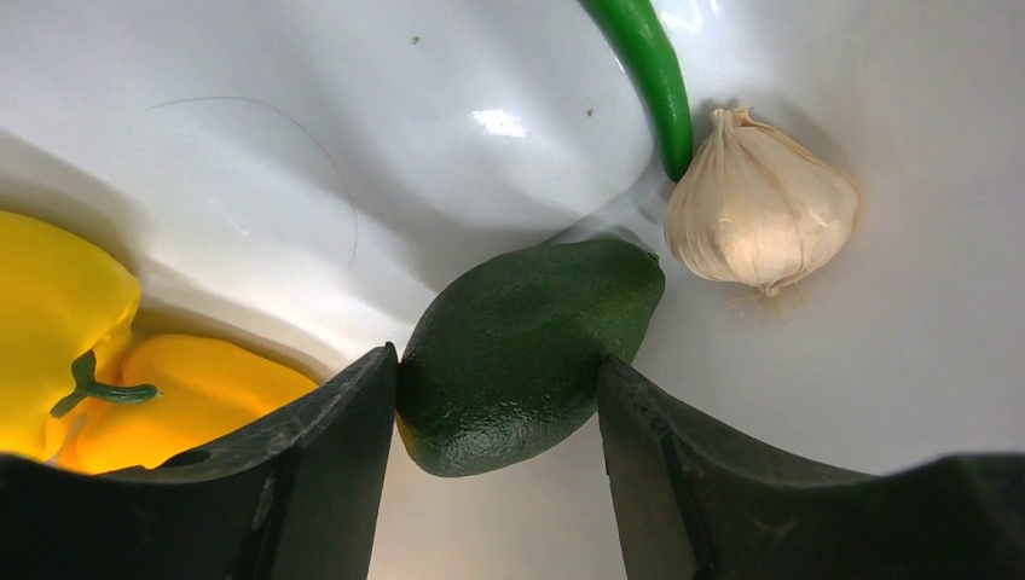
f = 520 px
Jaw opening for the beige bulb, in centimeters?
4.5 cm.
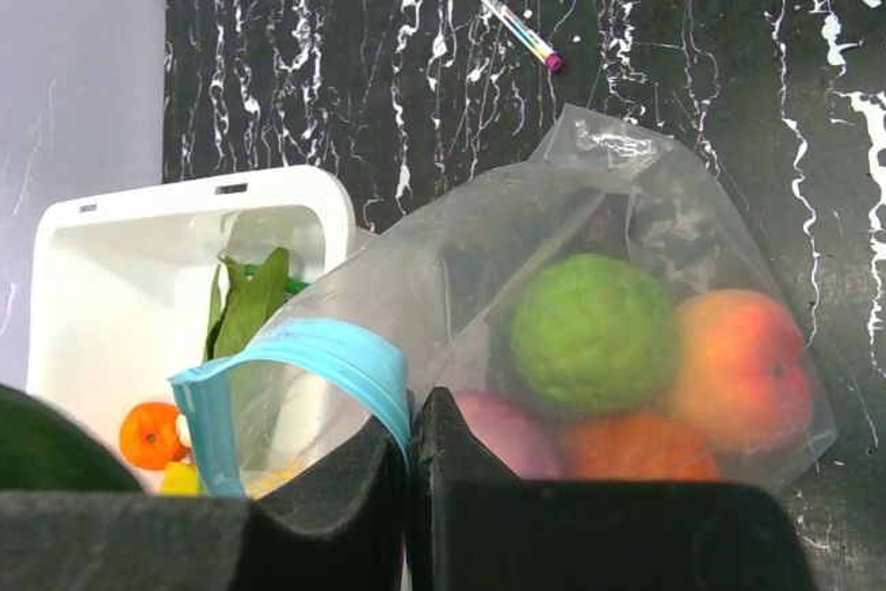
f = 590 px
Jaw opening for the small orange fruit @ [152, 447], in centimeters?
6.2 cm.
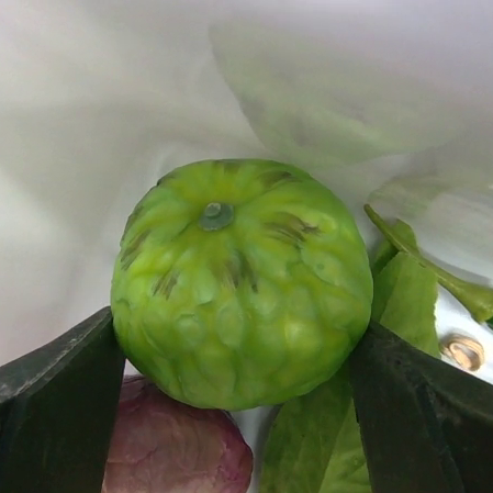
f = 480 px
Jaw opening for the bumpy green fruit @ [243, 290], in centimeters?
6.6 cm.
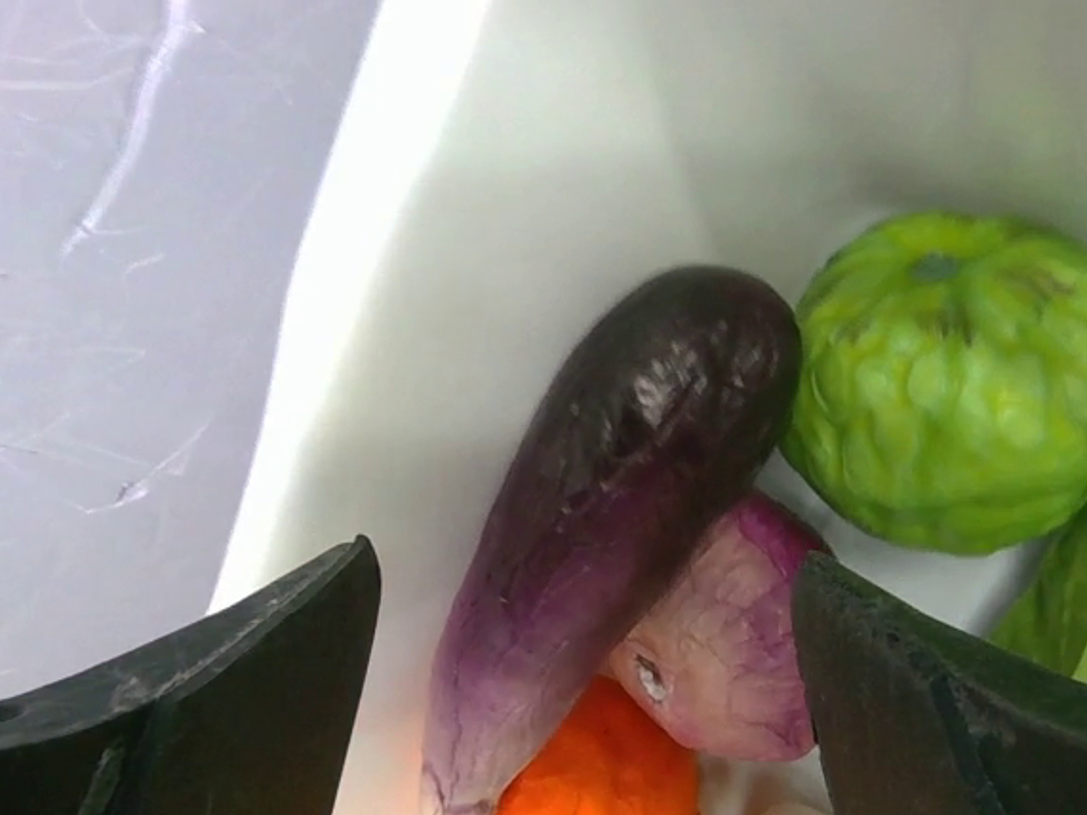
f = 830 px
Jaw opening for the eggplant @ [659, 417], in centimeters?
3.9 cm.
